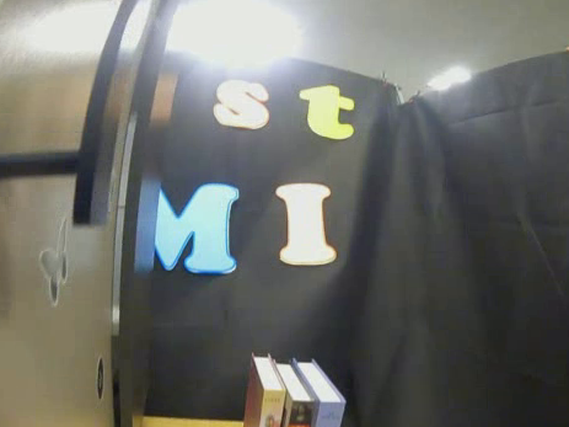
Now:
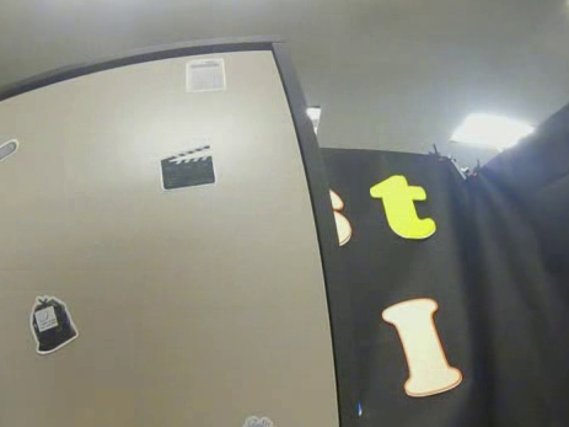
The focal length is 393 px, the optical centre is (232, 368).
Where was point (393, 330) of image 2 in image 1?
[282, 204]
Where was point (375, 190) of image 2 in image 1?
[305, 93]
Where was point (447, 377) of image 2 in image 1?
[323, 253]
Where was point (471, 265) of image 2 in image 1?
[377, 169]
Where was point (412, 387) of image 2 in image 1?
[287, 254]
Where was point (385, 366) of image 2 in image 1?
[266, 231]
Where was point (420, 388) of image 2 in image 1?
[295, 257]
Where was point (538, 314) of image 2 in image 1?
[428, 220]
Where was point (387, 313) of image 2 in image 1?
[281, 189]
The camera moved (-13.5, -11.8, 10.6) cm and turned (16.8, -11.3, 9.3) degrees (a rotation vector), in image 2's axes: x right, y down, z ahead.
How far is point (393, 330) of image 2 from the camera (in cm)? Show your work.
Match in image 1: (282, 204)
Lens distortion: too large to triangulate
Depth by eye: about 90.2 cm
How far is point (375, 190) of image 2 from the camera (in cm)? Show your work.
Match in image 1: (305, 93)
Lens distortion: too large to triangulate
Depth by eye: about 101.9 cm
